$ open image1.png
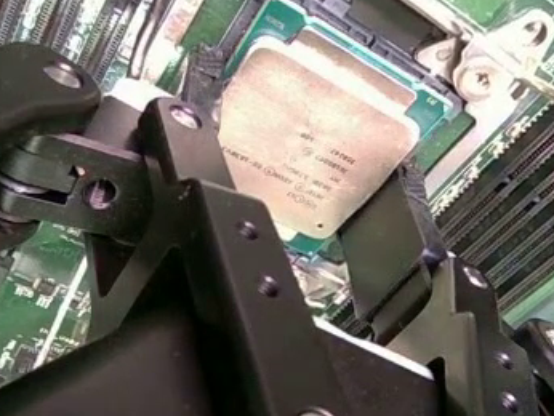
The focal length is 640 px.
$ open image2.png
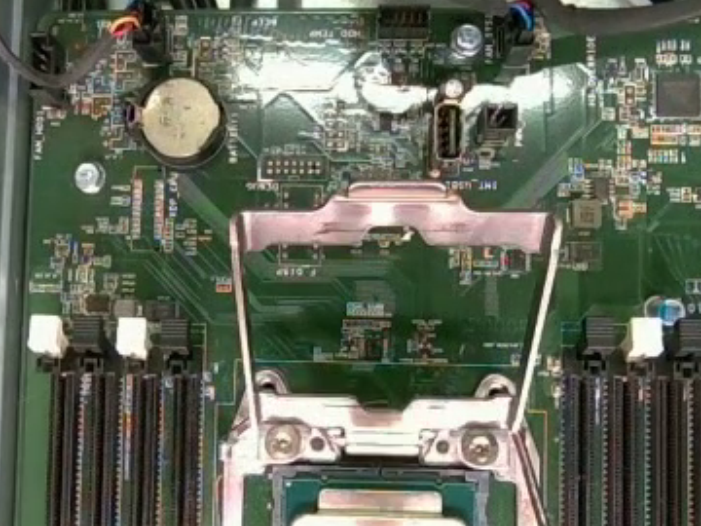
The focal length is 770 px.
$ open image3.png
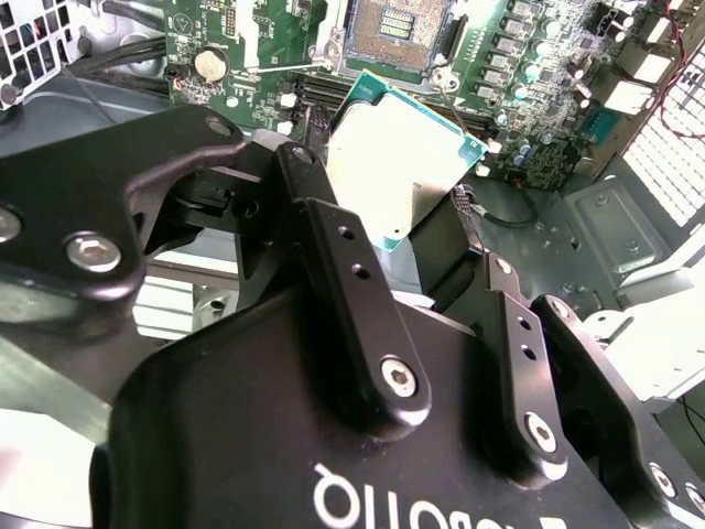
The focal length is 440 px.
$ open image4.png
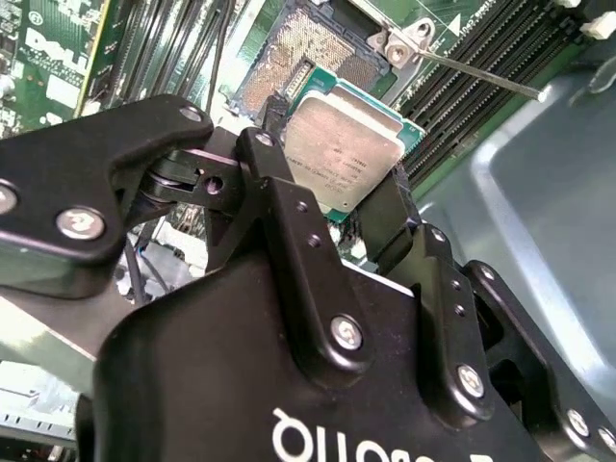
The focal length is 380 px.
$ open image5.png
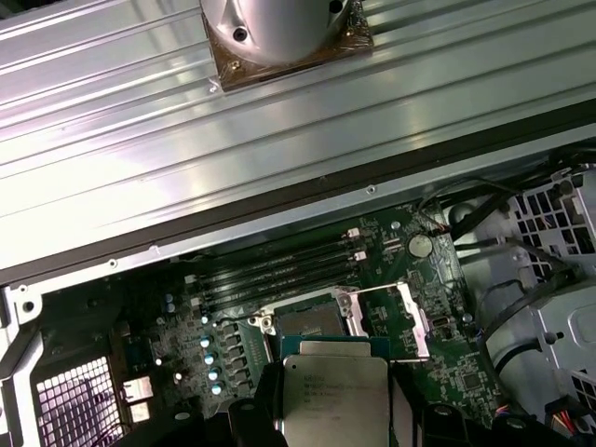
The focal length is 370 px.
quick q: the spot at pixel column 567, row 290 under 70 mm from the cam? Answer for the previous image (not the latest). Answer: nope
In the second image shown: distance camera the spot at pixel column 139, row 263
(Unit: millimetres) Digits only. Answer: 192
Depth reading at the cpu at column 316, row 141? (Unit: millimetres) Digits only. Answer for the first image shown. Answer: 143
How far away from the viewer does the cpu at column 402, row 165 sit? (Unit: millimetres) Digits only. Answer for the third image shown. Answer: 146
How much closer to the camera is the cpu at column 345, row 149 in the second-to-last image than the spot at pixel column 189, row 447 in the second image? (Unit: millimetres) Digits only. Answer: 42
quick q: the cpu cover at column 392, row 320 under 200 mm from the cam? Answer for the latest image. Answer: nope
